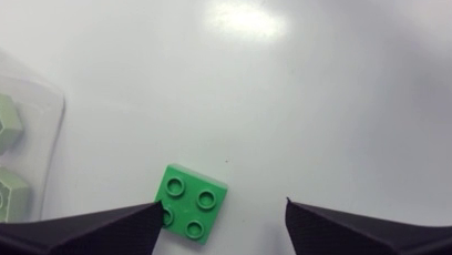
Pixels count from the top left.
For the green duplo brick at pixel (192, 202), the width is 31 millimeters.
The photo places the green duplo brick at pixel (192, 202) at a depth of 120 millimeters.
